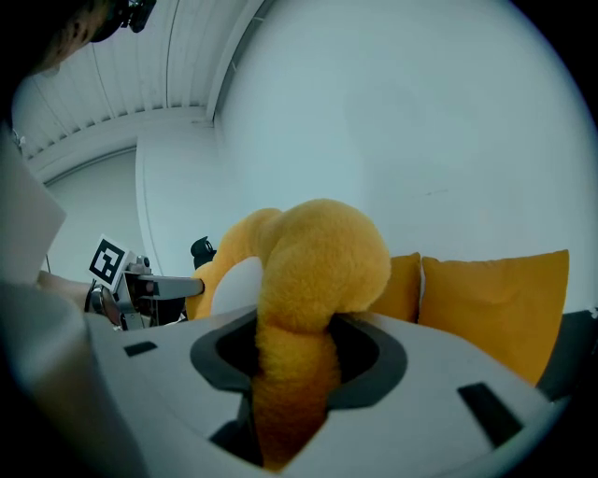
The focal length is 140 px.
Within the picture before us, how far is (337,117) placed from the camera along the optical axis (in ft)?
1.293

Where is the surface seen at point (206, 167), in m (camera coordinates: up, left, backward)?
(0.813, 1.060, -1.378)

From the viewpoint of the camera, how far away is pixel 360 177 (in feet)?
1.346

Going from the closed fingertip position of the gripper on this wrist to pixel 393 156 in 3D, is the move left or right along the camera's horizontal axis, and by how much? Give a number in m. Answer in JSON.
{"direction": "right", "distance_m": 0.273}

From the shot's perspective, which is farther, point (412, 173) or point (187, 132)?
point (187, 132)

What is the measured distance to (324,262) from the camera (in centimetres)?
8.4

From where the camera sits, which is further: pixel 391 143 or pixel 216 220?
pixel 216 220

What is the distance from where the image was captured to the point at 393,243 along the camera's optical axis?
0.378 m

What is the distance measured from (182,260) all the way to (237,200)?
851 millimetres

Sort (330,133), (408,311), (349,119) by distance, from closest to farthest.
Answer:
(408,311) → (349,119) → (330,133)

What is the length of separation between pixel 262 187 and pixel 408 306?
0.968m

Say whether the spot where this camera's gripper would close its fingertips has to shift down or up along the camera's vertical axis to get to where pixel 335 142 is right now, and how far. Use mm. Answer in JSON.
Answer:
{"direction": "up", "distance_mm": 390}

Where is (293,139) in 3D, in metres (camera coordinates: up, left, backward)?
(0.458, 0.016, -0.584)

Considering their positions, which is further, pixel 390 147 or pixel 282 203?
pixel 282 203

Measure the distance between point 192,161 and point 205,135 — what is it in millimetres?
423

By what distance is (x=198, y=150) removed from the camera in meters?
1.324

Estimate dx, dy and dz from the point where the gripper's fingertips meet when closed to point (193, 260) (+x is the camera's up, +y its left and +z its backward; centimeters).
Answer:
(-19.2, 106.3, -115.7)

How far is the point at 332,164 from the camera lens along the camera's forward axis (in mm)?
477

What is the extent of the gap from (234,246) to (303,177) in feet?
1.721

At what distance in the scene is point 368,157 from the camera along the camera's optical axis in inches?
14.55

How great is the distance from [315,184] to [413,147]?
37.2 cm

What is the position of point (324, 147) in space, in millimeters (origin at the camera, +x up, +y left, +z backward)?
(340, -104, -478)

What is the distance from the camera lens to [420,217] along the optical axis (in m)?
0.305

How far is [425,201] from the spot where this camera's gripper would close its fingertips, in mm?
408

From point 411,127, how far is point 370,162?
15.5 cm

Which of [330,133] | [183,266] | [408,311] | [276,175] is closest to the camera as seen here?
[408,311]

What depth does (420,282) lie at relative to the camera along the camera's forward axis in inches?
11.14
